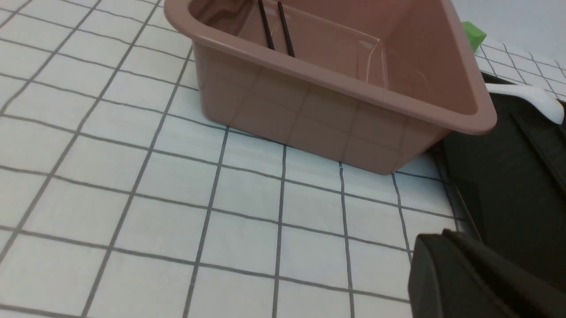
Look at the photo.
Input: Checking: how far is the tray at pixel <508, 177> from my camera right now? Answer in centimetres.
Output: 37.1 centimetres, roughly.
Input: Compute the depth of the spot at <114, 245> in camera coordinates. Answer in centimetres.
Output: That's 22.1 centimetres.
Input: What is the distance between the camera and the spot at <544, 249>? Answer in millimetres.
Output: I'd estimate 317 millimetres.
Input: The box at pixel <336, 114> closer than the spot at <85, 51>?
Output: yep
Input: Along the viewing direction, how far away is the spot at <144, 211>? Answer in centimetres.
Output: Its depth is about 24.1 centimetres.
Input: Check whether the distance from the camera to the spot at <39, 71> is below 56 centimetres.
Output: yep
